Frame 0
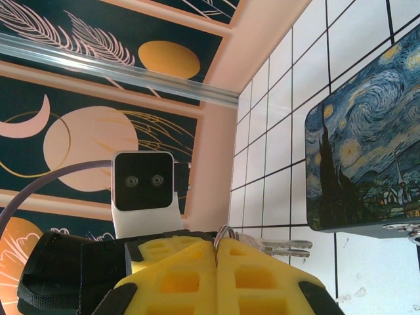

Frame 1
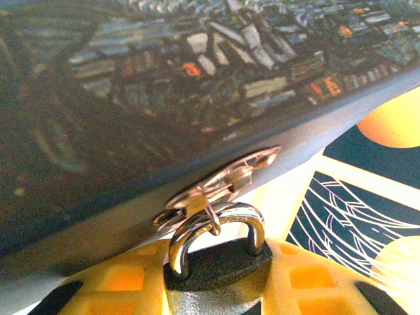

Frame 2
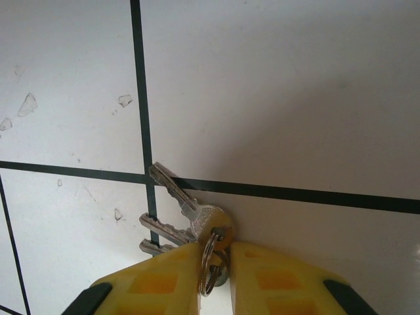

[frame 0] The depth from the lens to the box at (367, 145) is 19.3 centimeters.
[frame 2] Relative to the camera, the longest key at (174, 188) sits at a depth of 9.5 centimeters.
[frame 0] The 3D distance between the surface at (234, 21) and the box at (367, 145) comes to 50.1 centimeters.
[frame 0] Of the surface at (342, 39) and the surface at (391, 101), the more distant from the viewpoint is the surface at (342, 39).
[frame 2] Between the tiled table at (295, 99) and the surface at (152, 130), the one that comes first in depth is the tiled table at (295, 99).
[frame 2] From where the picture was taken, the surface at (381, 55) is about 6.3 centimeters away.
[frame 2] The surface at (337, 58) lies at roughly 6.7 centimeters from the camera.
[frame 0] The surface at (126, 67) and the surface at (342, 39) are 61.9 centimeters apart.
